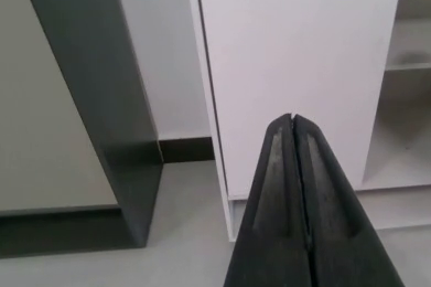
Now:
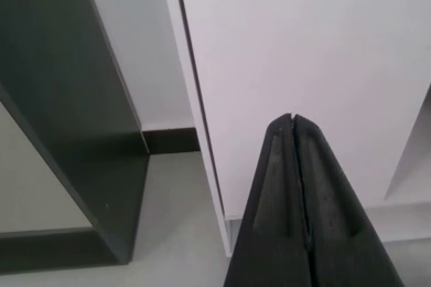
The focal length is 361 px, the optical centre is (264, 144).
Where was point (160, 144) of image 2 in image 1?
[172, 153]
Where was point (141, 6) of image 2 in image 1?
[164, 32]
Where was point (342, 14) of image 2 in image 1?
[311, 18]
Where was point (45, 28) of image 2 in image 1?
[96, 39]
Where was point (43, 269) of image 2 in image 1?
[70, 252]
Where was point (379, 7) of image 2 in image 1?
[337, 13]
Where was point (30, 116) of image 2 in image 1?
[83, 98]
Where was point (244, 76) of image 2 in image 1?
[243, 66]
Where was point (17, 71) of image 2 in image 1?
[77, 64]
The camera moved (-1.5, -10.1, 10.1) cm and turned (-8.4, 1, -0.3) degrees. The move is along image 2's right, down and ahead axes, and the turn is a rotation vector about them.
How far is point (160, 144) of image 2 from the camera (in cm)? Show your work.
In image 1: (172, 153)
Lens distortion: small
Without the rotation = (172, 153) rotated by (8.4, -1, 0.3) degrees = (165, 99)
Parallax in y = 99 - 144 = -45 px
Pixels from centre = 99 - 144 = -45 px
Depth = (focal length * move down - pixels from centre * move ahead) / parallax = (361 * (-10.1) - (-45) * 10.1) / (-45) = (-3646.1 - (-454.5)) / (-45) = -3191.6 / (-45) = 70.9 cm
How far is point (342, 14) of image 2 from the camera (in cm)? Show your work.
In image 1: (311, 18)
Lens distortion: small
Without the rotation = (311, 18) rotated by (8.4, -1, 0.3) degrees = (308, -44)
Parallax in y = -44 - 14 = -58 px
Pixels from centre = -44 - 144 = -188 px
Depth = (focal length * move down - pixels from centre * move ahead) / parallax = (361 * (-10.1) - (-188) * 10.1) / (-58) = (-3646.1 - (-1898.8)) / (-58) = -1747.3 / (-58) = 30.1 cm
